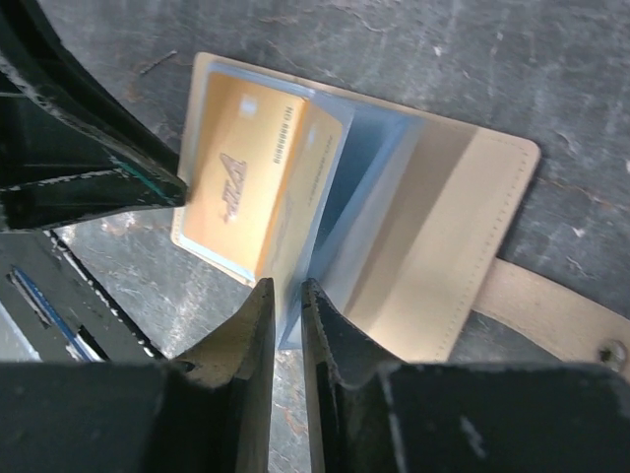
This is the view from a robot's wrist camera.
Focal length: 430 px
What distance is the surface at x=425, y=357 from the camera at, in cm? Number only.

17.5

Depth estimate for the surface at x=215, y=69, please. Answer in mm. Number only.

202

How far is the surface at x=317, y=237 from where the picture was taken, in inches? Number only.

7.4

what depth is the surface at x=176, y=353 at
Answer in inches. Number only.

10.3

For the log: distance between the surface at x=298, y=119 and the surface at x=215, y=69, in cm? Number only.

5.7

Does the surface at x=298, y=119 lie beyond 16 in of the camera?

No

